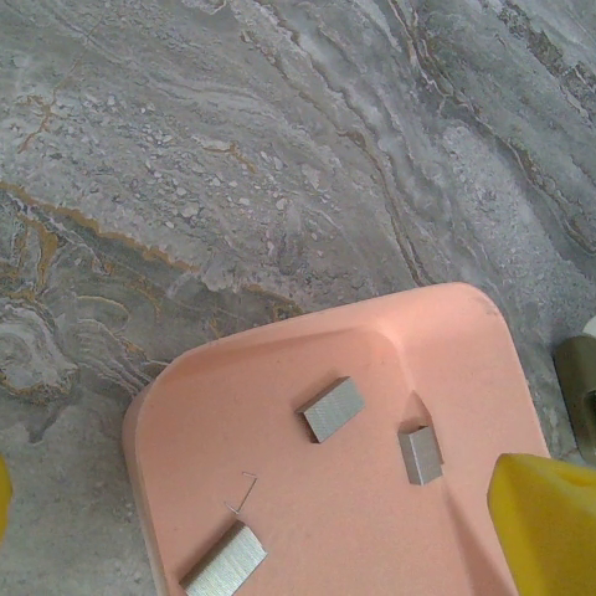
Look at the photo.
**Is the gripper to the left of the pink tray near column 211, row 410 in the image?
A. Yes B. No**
B

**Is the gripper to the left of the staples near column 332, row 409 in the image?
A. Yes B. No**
A

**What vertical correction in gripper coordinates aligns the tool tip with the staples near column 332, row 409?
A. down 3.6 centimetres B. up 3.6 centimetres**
A

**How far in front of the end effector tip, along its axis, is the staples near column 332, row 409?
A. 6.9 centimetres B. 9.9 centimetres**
A

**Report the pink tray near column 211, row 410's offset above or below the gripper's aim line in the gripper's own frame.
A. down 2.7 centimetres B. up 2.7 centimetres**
A

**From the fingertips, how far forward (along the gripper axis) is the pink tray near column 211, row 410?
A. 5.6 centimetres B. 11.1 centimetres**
A

